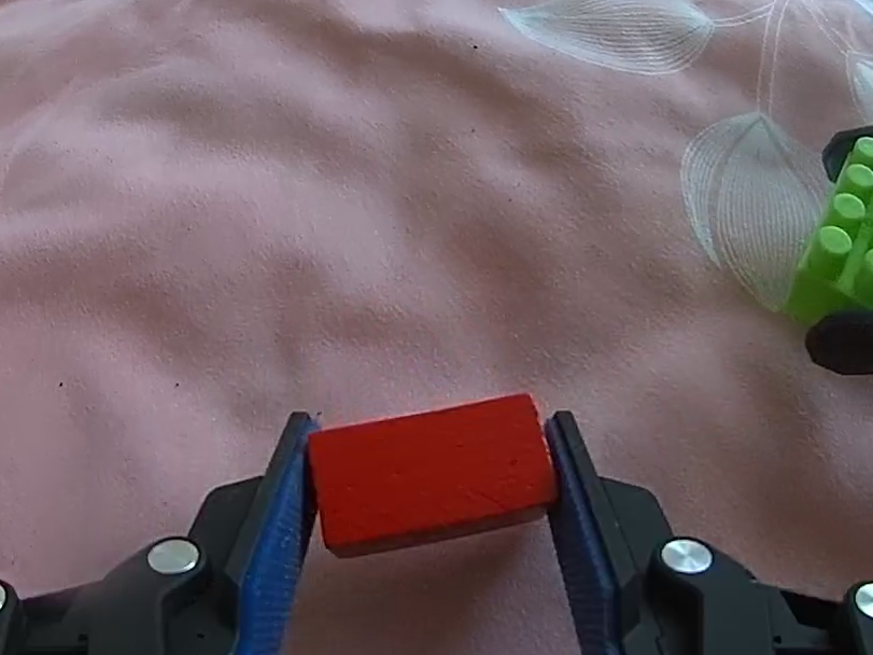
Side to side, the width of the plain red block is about 21 mm.
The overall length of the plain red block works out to 39 mm.
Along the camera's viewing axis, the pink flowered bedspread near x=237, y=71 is 193 mm out.
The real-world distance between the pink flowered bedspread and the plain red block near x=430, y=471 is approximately 144 mm.
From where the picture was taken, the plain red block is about 103 mm away.
